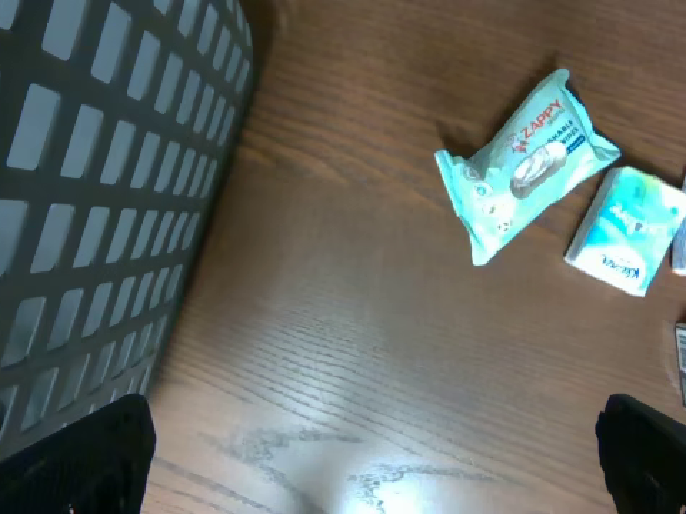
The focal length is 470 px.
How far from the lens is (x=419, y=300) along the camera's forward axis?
13.41 inches

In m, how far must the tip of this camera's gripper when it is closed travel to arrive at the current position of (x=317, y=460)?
0.289

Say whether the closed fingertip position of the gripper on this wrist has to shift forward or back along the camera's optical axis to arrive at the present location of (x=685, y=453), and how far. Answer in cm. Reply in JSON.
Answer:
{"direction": "back", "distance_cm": 3.1}

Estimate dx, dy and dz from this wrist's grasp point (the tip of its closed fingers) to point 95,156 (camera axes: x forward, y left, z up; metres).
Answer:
(0.089, 0.100, 0.073)

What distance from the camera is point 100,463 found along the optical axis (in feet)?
0.279

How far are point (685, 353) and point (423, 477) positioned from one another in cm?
20.6

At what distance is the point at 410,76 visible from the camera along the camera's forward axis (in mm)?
336

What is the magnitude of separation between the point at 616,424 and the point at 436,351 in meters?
0.262

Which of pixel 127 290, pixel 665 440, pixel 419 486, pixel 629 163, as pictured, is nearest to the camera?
pixel 665 440

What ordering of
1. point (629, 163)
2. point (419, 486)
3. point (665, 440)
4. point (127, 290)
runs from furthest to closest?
point (419, 486)
point (629, 163)
point (127, 290)
point (665, 440)

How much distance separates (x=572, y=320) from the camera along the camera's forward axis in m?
0.326

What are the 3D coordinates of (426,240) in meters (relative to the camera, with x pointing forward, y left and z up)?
(0.338, -0.062, 0.012)

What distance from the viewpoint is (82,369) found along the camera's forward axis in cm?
23.4

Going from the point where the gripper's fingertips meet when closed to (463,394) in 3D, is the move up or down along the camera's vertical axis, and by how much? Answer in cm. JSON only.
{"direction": "down", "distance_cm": 6.8}

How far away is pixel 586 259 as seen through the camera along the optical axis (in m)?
0.296

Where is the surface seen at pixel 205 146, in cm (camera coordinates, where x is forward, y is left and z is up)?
(29.5, 8.6, 6.9)

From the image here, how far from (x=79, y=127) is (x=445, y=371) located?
10.79 inches

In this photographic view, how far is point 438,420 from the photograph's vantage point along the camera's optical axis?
1.122 ft

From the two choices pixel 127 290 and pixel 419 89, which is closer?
pixel 127 290

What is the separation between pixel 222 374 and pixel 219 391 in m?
0.014

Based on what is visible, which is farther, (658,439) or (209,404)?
(209,404)

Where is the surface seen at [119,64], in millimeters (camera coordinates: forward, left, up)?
(178, 83, 72)

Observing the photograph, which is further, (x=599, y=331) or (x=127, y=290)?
(x=599, y=331)

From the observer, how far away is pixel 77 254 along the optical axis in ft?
0.644

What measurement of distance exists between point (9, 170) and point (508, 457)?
0.342 metres

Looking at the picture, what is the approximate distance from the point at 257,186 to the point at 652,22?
1.004 ft

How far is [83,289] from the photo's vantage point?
0.211 meters
